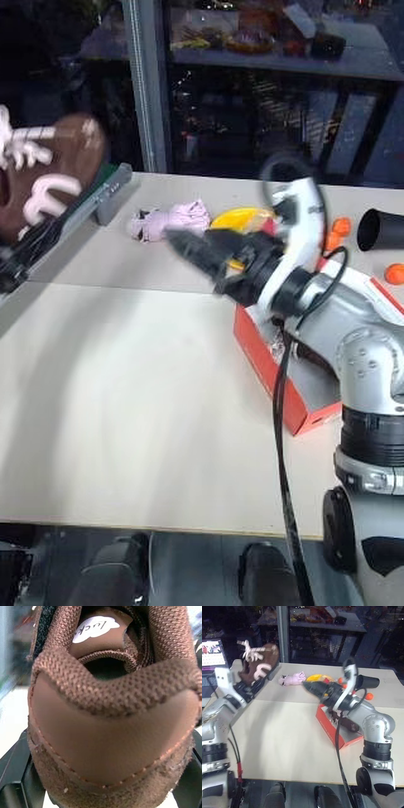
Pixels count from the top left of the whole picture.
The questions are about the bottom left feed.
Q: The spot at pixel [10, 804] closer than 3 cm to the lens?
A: no
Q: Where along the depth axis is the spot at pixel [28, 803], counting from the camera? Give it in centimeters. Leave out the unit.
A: 6.5
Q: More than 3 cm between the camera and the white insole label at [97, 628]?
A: yes
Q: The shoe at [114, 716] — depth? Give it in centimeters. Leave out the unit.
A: 5.3
